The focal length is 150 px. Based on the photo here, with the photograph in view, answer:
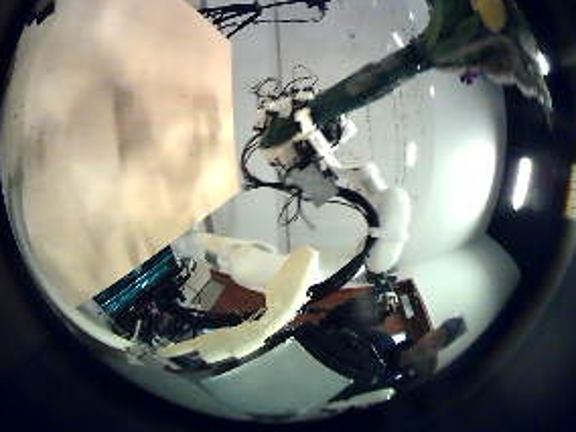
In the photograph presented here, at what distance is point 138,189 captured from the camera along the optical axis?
264 millimetres

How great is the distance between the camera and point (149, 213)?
1.003 feet

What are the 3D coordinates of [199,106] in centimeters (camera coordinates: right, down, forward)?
(-28.7, -31.7, 35.1)

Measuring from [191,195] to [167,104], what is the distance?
0.942 ft

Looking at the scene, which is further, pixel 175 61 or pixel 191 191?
pixel 191 191

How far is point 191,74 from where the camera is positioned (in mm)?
264

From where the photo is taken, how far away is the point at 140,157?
24.5cm

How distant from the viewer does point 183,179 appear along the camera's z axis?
0.396 m

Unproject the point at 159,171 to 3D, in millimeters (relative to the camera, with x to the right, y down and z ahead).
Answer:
(-325, -78, 307)

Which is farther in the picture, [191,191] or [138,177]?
[191,191]

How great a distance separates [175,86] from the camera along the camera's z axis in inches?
9.31

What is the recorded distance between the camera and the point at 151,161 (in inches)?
10.85

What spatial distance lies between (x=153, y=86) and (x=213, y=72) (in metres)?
0.289

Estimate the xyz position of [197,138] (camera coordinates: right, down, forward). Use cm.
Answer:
(-28.8, -21.7, 39.3)

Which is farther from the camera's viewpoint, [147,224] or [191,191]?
[191,191]

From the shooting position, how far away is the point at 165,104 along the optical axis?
0.238 meters

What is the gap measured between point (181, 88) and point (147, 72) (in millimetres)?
120

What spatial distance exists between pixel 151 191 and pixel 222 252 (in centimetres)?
23.4

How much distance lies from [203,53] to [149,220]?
0.550 meters

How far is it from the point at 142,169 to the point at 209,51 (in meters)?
0.475

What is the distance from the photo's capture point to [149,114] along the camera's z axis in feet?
0.703
